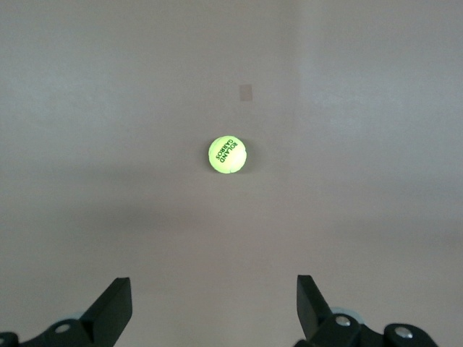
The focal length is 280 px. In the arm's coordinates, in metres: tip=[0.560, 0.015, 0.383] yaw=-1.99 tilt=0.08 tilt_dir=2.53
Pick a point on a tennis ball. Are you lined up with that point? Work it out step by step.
Tennis ball: pixel (228, 155)
Where the gripper would land: (231, 174)
Offset right in the picture ≈ -0.003 m
Offset up in the picture ≈ 0.042 m
Picture right, in the arm's axes = (cos(yaw), sin(yaw)) = (cos(-1.99), sin(-1.99)) = (-0.407, -0.913)
Picture up, in the arm's axes = (-sin(yaw), cos(yaw)) = (0.913, -0.407)
Move = offset right · picture right + offset up · picture up = -0.003 · (-0.407, -0.913) + 0.042 · (0.913, -0.407) = (0.040, -0.014) m
New position = tip + move = (0.560, 0.015) + (0.040, -0.014) = (0.600, 0.001) m
Distance to move = √(0.040² + (-0.014)²) = 0.042 m
Lined up (within 0.02 m)? 0.042 ≥ 0.02, so no
